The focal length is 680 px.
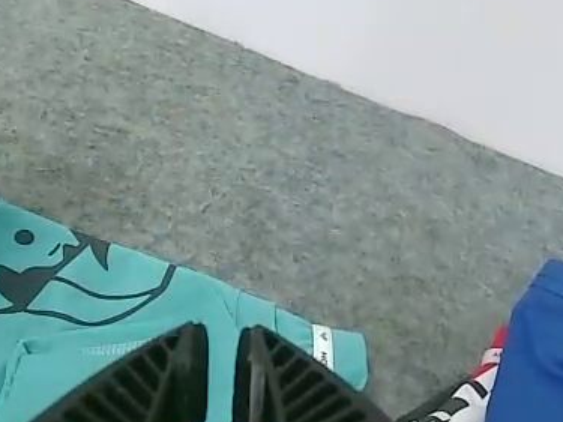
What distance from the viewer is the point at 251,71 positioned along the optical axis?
0.563 metres

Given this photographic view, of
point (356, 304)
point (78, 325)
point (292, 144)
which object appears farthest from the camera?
point (292, 144)

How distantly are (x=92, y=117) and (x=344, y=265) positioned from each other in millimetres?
200

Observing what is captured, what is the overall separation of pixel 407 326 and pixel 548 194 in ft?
0.709

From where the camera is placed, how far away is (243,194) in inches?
17.68

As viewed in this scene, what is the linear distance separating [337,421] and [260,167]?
1.244ft

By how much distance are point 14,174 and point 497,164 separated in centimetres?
37.2

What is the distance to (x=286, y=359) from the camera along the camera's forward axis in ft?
0.401

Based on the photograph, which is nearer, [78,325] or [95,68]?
[78,325]

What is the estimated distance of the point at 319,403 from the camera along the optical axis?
0.107 m

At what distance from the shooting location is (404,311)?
411 millimetres

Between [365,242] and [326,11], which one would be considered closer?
[365,242]

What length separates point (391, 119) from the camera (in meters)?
0.566

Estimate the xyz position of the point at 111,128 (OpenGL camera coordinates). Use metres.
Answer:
(-0.116, 0.057, -0.460)

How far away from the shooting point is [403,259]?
0.447 meters

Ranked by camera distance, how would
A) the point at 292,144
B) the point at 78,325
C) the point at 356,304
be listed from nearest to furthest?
the point at 78,325 → the point at 356,304 → the point at 292,144

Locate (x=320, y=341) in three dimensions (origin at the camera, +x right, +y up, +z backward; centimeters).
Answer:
(2.1, -7.2, -37.2)

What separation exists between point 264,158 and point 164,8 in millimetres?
202

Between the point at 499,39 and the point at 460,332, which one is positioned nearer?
the point at 460,332

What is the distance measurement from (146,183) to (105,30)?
182 mm

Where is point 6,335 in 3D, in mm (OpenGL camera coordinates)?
(-133, -60, -323)

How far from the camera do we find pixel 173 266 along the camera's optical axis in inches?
14.90

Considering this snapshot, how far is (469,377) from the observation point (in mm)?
351
